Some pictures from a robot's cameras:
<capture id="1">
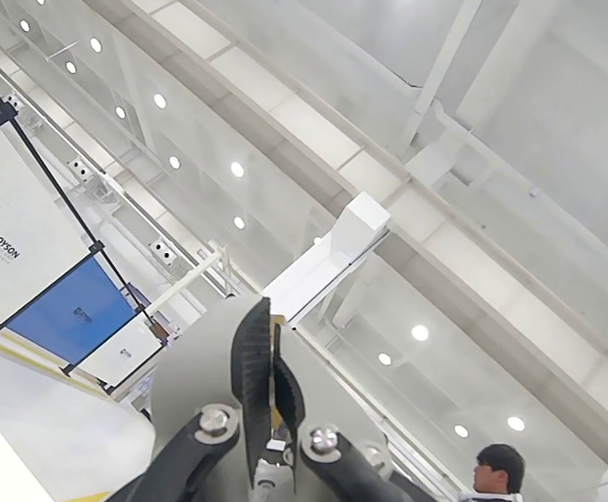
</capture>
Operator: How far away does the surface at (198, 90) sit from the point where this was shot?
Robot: ~6.23 m
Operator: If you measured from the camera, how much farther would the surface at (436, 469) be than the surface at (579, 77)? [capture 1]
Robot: ~2.14 m
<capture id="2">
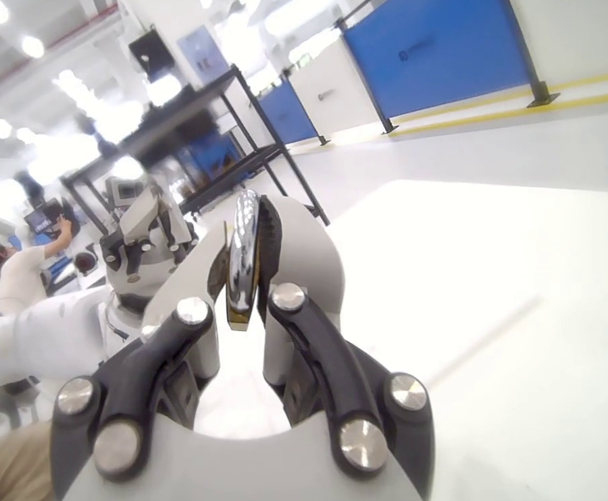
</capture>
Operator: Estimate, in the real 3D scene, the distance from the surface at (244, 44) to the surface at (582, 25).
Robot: ~4.85 m
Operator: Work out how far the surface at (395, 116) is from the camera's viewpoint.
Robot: ~2.97 m
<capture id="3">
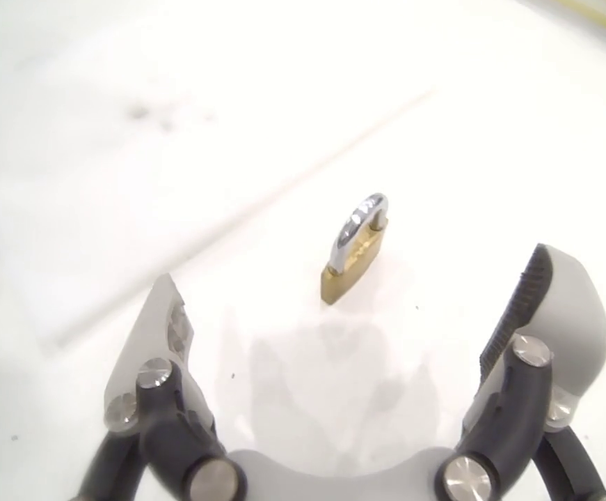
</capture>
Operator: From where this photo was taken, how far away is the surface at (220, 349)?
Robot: ~0.18 m
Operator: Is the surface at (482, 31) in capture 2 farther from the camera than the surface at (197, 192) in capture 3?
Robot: yes
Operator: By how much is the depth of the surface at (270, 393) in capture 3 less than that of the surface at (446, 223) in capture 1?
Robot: 5.30 m
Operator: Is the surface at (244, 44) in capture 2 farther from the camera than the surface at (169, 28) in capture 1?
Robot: no
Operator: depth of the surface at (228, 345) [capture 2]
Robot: ~0.57 m
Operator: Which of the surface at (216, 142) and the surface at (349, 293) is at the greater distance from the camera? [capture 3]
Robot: the surface at (216, 142)
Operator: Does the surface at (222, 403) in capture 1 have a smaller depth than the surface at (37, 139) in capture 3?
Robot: yes
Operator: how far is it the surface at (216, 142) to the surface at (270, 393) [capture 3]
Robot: ~0.17 m
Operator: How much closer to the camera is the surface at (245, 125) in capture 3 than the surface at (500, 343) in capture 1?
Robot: 4.80 m
